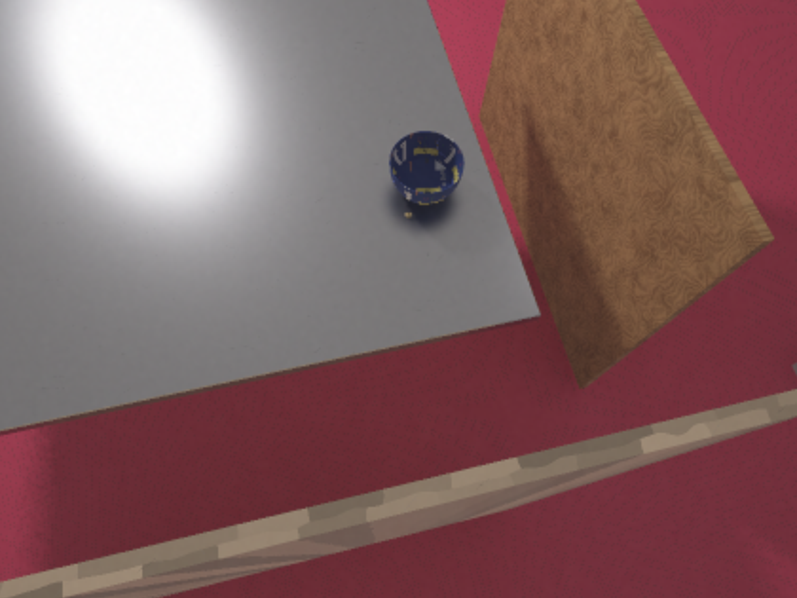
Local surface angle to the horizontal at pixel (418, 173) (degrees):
0 degrees
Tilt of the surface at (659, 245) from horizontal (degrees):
90 degrees
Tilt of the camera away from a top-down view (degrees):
22 degrees
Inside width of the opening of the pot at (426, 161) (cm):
13.9 cm
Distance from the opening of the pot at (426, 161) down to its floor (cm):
6.7 cm
